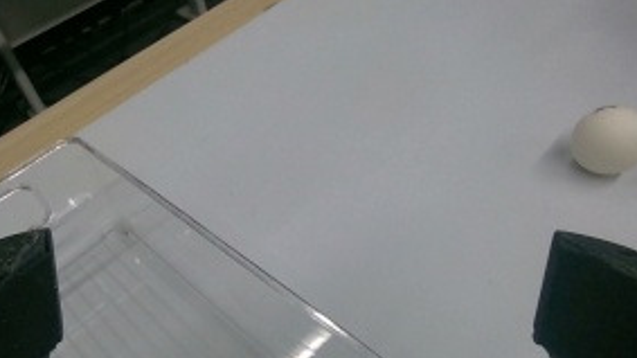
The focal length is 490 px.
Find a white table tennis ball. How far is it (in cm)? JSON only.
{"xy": [613, 129], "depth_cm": 27.2}
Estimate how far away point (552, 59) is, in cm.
37.9
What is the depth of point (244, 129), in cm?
38.7
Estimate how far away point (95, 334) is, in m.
0.282
